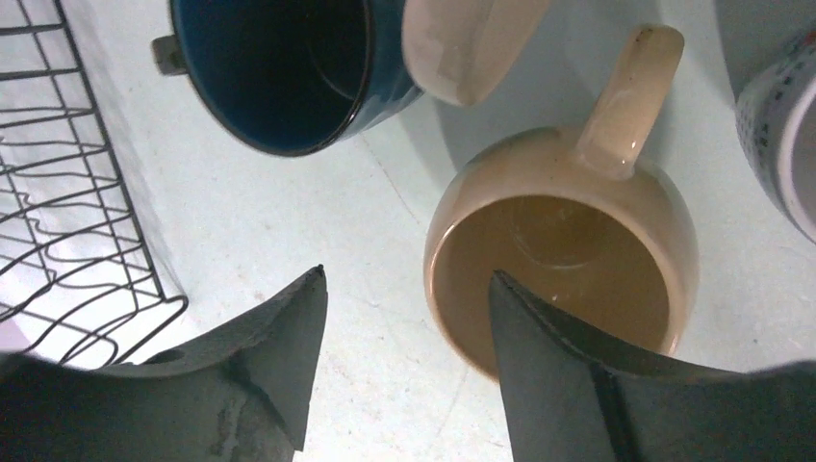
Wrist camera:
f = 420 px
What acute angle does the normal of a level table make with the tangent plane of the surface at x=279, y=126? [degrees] 6
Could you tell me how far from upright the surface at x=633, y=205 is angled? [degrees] 27
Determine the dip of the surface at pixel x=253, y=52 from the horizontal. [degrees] 89
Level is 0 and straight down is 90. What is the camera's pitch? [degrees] 56
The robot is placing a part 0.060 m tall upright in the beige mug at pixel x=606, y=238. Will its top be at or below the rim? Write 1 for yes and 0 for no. 1
